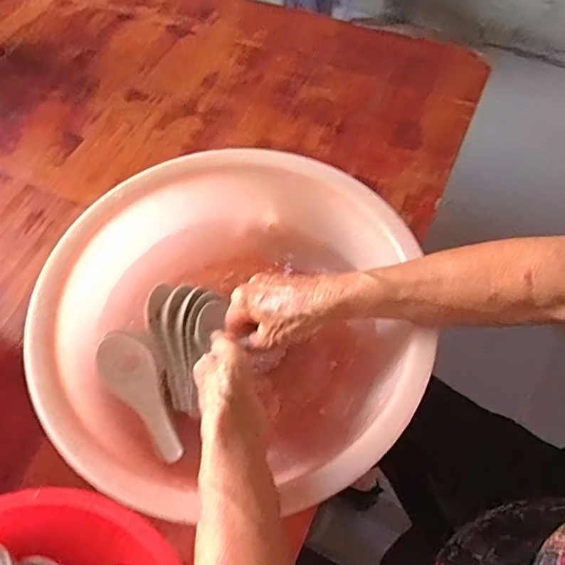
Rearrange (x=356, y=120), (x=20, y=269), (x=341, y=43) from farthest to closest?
(x=341, y=43) > (x=356, y=120) > (x=20, y=269)

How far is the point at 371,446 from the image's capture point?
35.3cm

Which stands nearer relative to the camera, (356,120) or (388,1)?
(356,120)

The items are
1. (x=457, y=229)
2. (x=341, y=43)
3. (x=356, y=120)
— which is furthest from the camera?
(x=457, y=229)

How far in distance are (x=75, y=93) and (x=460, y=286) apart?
0.621 metres

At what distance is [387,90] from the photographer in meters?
0.680

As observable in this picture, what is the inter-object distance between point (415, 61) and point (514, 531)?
59.4cm

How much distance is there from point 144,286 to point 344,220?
0.729 ft

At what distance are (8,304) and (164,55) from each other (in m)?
0.434

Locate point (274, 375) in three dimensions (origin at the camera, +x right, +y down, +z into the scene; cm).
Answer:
(-0.8, 8.7, 45.7)

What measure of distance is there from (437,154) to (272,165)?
0.837 feet

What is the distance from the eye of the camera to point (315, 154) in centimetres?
62.0

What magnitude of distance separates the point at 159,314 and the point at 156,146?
260 mm

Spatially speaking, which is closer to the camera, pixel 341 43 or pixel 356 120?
pixel 356 120

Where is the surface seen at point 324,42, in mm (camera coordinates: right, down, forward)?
(62, -359, 732)

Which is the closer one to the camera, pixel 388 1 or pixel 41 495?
pixel 41 495

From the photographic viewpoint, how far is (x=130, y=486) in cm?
33.7

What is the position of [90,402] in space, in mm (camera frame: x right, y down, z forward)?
(-156, 97, 397)

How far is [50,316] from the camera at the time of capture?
40.1 cm

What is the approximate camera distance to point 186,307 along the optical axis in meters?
0.479

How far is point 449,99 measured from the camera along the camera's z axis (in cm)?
65.8

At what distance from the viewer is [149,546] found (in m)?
0.347

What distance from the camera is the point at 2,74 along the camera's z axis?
2.349 feet
